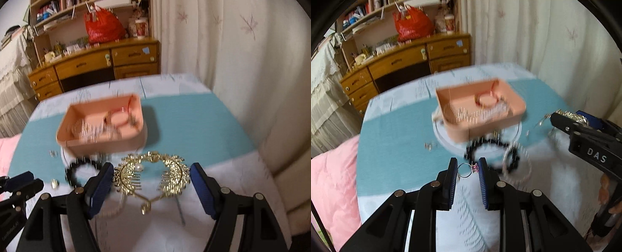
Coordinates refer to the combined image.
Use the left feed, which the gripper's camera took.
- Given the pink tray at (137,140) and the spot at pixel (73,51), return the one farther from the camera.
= spot at pixel (73,51)
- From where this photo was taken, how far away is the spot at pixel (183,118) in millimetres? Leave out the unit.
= 296
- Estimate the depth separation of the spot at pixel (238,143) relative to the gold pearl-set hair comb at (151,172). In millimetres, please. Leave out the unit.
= 37
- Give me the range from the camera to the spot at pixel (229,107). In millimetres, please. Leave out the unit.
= 319
